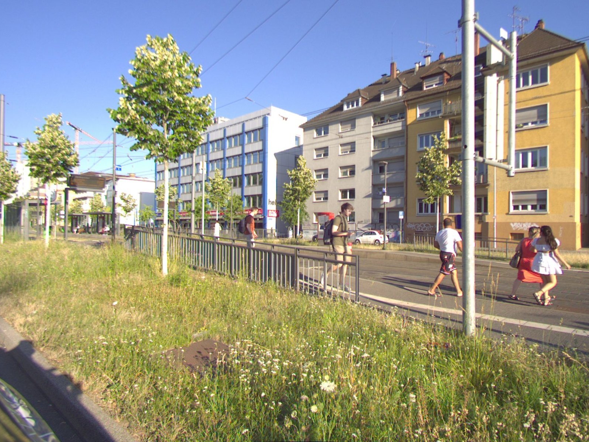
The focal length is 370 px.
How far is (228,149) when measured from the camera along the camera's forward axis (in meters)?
62.2

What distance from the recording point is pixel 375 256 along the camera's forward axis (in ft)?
54.3

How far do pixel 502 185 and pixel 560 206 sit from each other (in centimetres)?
445

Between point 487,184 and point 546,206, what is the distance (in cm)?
653

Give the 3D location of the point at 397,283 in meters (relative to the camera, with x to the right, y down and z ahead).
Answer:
(2.63, 1.55, 9.29)

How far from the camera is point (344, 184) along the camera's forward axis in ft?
147

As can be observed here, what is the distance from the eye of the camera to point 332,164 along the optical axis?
46.1 m

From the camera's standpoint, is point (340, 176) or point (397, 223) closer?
point (397, 223)

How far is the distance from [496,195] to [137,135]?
3060cm

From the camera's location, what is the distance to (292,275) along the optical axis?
708 centimetres

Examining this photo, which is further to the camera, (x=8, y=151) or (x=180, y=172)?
(x=180, y=172)

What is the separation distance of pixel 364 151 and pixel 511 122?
37682 millimetres

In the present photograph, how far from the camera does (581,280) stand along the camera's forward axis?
392 inches

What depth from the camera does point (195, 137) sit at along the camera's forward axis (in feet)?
28.6

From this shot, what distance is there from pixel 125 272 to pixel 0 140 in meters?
22.8

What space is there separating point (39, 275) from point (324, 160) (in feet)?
132

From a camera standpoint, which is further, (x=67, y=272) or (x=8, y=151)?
(x=8, y=151)

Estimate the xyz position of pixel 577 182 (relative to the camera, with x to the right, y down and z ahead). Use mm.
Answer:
(21738, -2834, 27395)

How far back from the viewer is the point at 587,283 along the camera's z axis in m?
9.55

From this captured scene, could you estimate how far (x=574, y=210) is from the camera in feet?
87.6

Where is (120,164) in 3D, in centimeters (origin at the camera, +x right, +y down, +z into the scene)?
(-678, -214, 1463)

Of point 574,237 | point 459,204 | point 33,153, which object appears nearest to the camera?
point 33,153

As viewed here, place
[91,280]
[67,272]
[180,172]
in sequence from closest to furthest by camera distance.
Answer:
[91,280]
[67,272]
[180,172]
